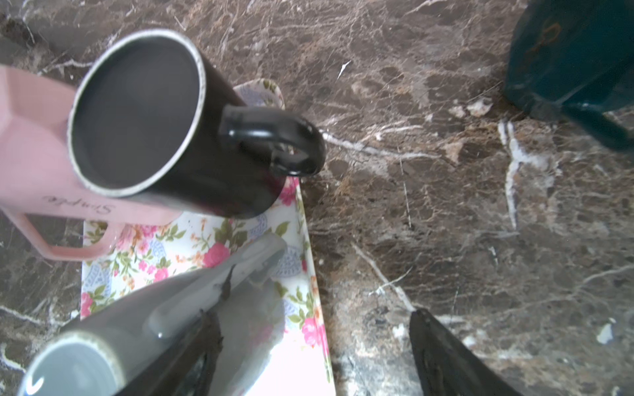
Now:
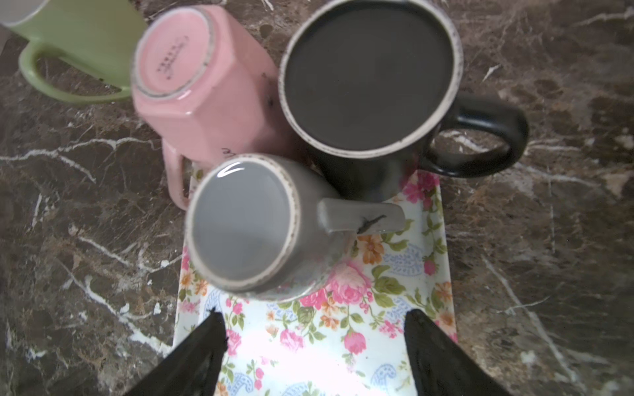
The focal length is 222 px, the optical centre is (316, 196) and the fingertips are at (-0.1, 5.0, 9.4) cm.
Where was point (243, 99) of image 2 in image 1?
[44, 149]
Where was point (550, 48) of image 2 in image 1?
[389, 37]
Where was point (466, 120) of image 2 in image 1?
[242, 132]
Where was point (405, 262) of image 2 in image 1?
[285, 264]
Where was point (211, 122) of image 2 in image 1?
[6, 176]
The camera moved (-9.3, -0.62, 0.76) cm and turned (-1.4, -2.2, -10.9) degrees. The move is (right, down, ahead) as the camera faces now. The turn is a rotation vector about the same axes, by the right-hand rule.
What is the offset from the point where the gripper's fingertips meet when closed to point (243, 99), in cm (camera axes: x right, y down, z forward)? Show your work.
In image 1: (44, 149)
Lens distortion: small
With the camera's turn undone = (44, 149) rotated by (1.4, 2.2, 10.9) degrees = (76, 97)
Disparity in x = 76 - 243 = -167 px
Pixels from centre = 76 - 316 = -240 px
Depth = (focal length × move right - pixels from centre × move ahead) / disparity = (222 × (-9.3) - (-240) × 0.76) / (-167) = (-2064.6 - (-182.4)) / (-167) = -1882.2 / (-167) = 11.3 cm
Right of the camera ≈ -3.7 cm
Down from the camera ≈ -4.6 cm
From the fingertips = (right, down, depth) - fingertips = (-3.7, -4.6, 11.3) - (-0.1, 5.0, 9.4) = (-3.6, -9.6, 1.9) cm
Between the fingers? no
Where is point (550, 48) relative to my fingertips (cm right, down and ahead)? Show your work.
In image 1: (389, 37)
Lens distortion: small
With the camera's turn undone = (389, 37) rotated by (1.4, 2.2, 10.9) degrees = (430, 44)
Disparity in x = 430 - 550 = -120 px
Pixels from centre = 430 - 316 = 114 px
Depth = (focal length × move right - pixels from centre × move ahead) / disparity = (222 × (-9.3) - 114 × 0.76) / (-120) = (-2064.6 - 86.64) / (-120) = -2151.24 / (-120) = 17.9 cm
Right of the camera ≈ 18.9 cm
Down from the camera ≈ -11.2 cm
From the fingertips = (right, down, depth) - fingertips = (18.9, -11.2, 17.9) - (-0.1, 5.0, 9.4) = (19.0, -16.2, 8.5) cm
Between the fingers? no
